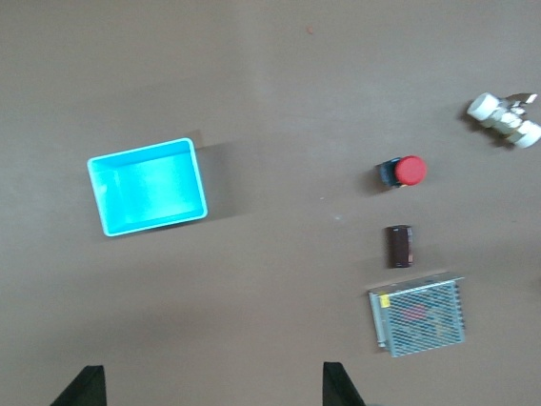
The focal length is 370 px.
left/right distance from the fingertips to the blue bin seen at (148,188)
A rough figure will do. Use a full sentence. Answer: The lateral move that lines the hand up with the blue bin seen at (148,188) is 13 cm left.
Side offset from my fingertips to the red button seen at (410,169)? A rough figure will do. Use a full sentence. Answer: For the fingers to line up with the red button seen at (410,169), the hand should shift 24 cm right.
Is the gripper going to be short of the red button seen at (410,169) even after moving 20 cm in the direction it points? Write 1 for yes and 0 for no. Answer: 1
In image space from the wrist cam, does the gripper go up or down toward the red button seen at (410,169)? Use a full sentence. Answer: As shown by the wrist cam, the gripper reaches the red button seen at (410,169) in aim by moving up.
wrist camera vertical offset from the tool axis to the blue bin seen at (148,188)
A rough figure will do. Use a full sentence. Answer: The vertical component of the blue bin seen at (148,188)'s offset from the gripper axis, in the wrist image, is 10 cm up.
